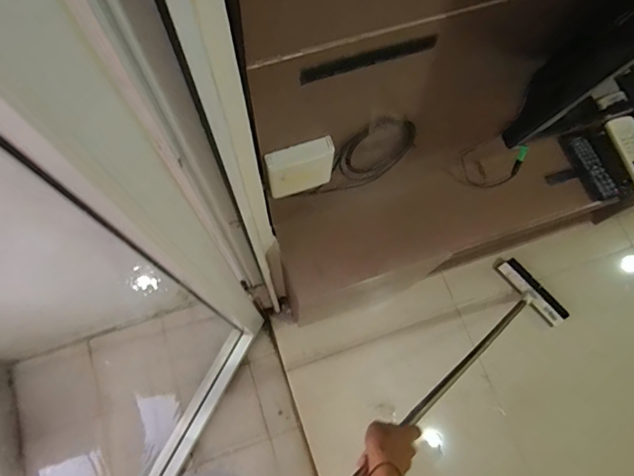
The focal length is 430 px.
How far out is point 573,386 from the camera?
47.26 inches

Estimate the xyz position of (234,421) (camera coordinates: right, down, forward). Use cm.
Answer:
(-21.6, 47.8, 113.0)

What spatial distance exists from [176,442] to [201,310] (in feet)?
1.089

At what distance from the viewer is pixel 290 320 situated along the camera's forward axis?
3.838 feet

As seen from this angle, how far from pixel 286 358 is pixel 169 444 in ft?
1.130

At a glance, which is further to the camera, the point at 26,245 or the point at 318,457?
the point at 318,457

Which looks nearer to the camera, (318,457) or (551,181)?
(551,181)

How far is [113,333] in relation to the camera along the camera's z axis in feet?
3.848

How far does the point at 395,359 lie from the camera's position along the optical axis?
1163 millimetres

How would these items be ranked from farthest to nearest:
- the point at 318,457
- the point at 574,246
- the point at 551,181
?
the point at 574,246, the point at 318,457, the point at 551,181

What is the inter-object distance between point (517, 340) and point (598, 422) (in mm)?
278

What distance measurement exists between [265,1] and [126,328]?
1.071 metres

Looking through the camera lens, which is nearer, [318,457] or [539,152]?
[539,152]

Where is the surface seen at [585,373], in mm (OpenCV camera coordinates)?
(735, 369, 1185)

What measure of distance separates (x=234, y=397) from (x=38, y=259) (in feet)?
2.037

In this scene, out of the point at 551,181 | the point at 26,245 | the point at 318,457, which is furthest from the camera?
the point at 318,457

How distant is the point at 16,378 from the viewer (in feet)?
3.691

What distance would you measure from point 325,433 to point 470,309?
1.699 ft

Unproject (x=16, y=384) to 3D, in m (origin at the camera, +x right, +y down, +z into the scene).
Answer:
(-0.776, 0.377, 1.117)

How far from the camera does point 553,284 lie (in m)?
1.246

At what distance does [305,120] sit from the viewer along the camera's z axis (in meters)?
0.502

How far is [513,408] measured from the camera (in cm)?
124.2

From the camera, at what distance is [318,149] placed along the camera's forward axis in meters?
0.531
